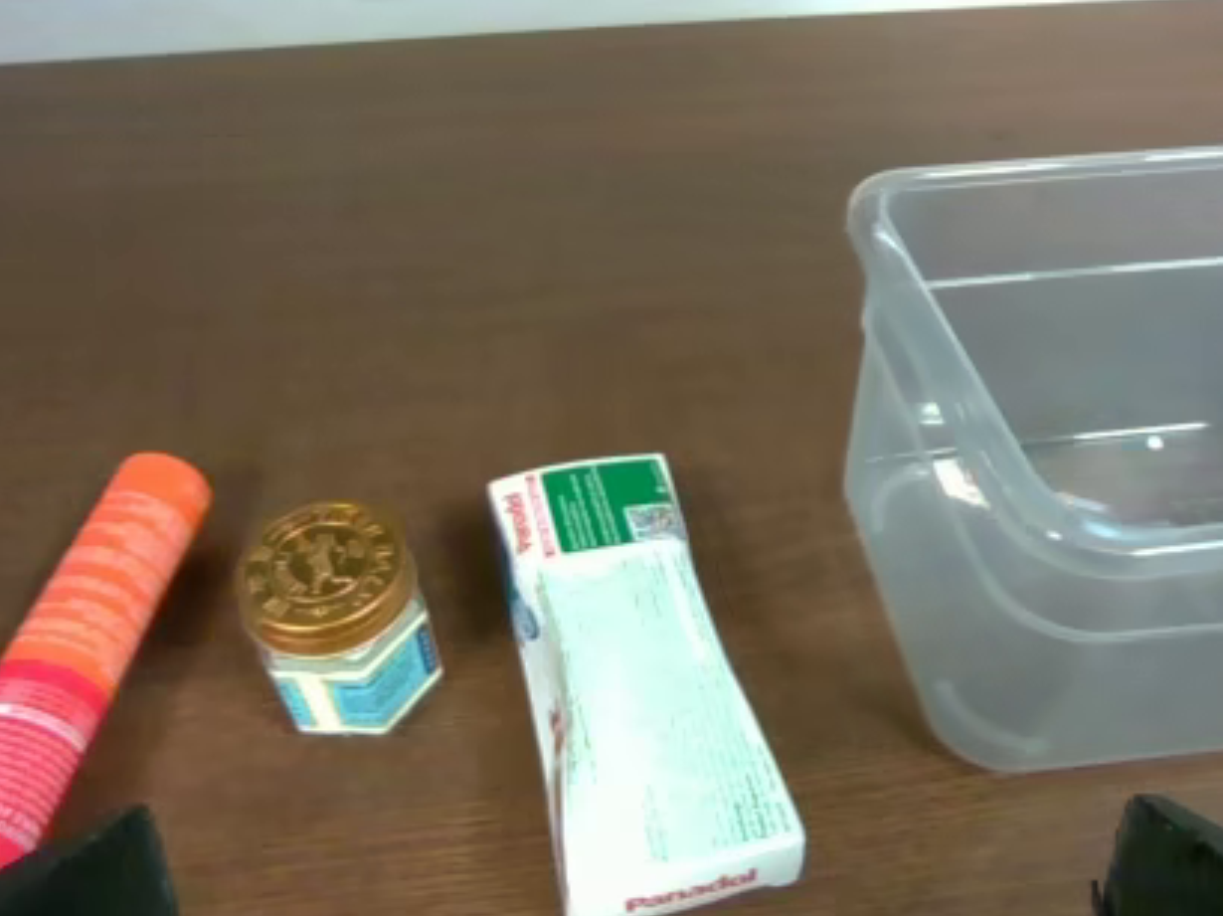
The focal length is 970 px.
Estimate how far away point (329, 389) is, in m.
0.35
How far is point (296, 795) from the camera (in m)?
0.24
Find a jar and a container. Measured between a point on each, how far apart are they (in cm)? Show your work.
Jar: at (329, 574), depth ≈ 22.3 cm
Container: at (1185, 574), depth ≈ 17.3 cm
Difference in the image plane ≈ 17.0 cm
Depth difference = 22.3 − 17.3 = 5.0 cm
Distance = √(difference in the image plane² + depth difference²) = √(17.0² + 5.0²) = 17.7 cm
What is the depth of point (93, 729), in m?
0.24
